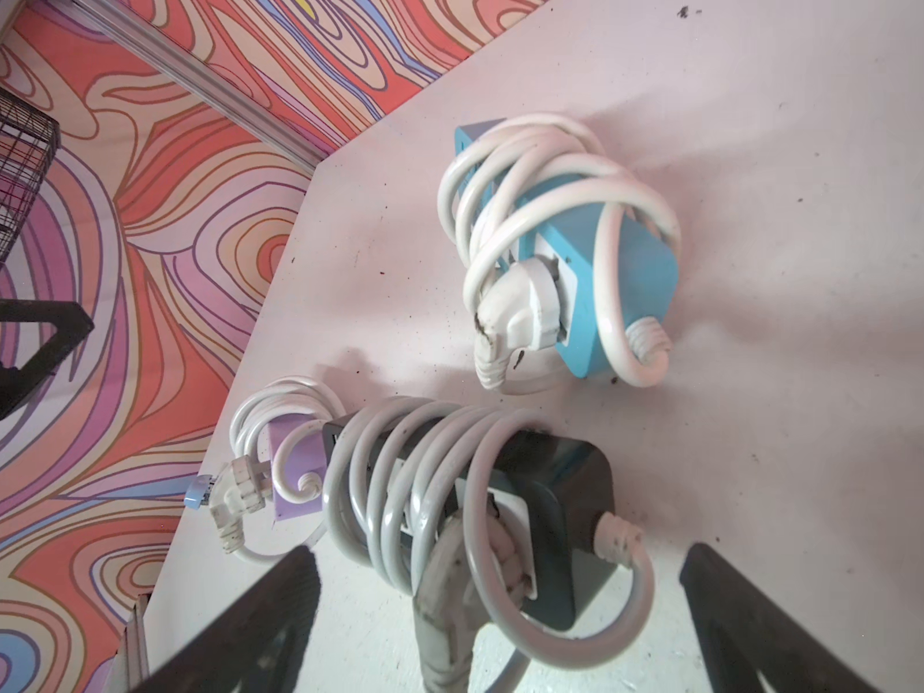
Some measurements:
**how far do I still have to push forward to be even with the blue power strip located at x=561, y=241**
0.079 metres

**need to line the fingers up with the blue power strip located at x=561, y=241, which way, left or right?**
right

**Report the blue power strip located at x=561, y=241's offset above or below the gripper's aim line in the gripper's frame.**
0.057 metres up

